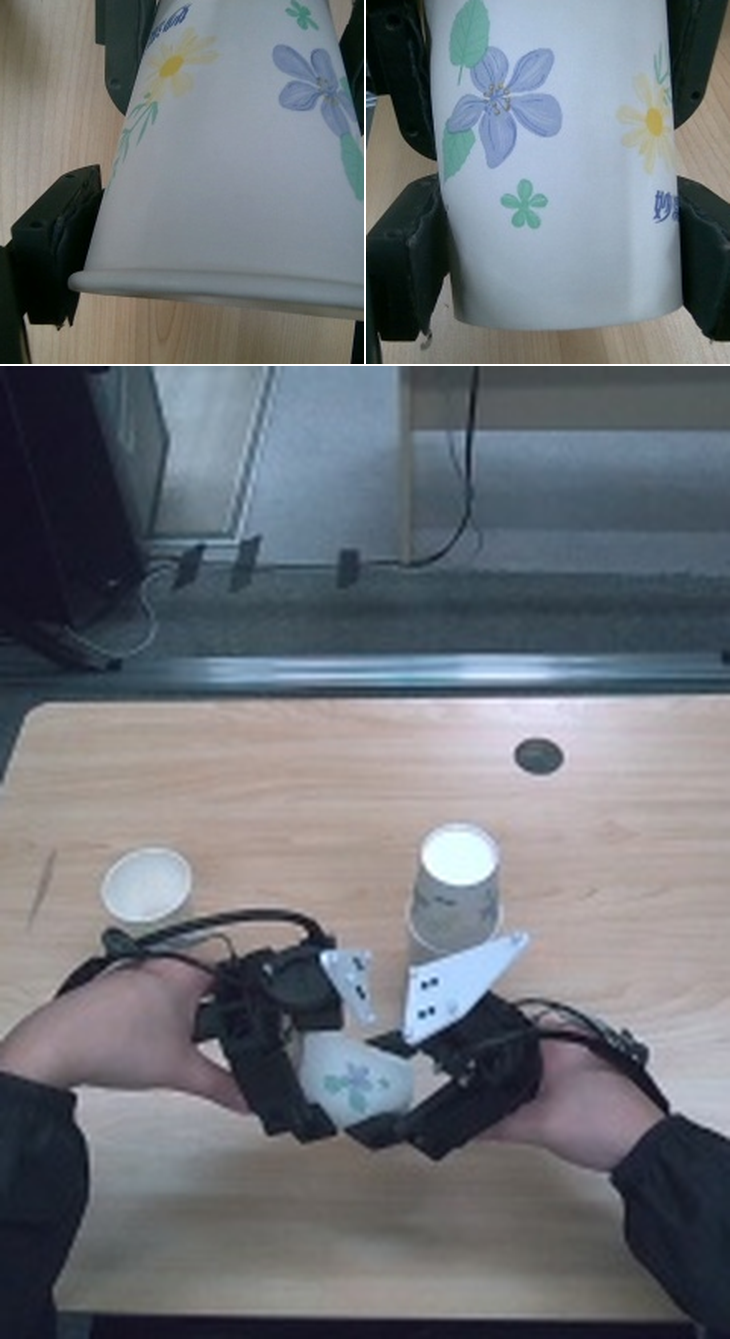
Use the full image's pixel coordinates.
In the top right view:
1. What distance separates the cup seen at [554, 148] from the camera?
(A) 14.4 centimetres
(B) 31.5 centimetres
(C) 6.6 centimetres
(C) 6.6 centimetres
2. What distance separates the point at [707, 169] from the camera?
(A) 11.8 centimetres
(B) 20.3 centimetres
(B) 20.3 centimetres
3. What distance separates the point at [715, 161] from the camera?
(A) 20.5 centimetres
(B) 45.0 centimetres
(A) 20.5 centimetres
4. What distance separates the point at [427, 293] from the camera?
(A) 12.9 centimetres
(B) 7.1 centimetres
(B) 7.1 centimetres
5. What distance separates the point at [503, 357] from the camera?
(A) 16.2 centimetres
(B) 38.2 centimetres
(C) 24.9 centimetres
(A) 16.2 centimetres
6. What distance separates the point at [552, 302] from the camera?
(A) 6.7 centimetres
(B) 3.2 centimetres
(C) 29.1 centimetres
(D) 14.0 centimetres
(A) 6.7 centimetres
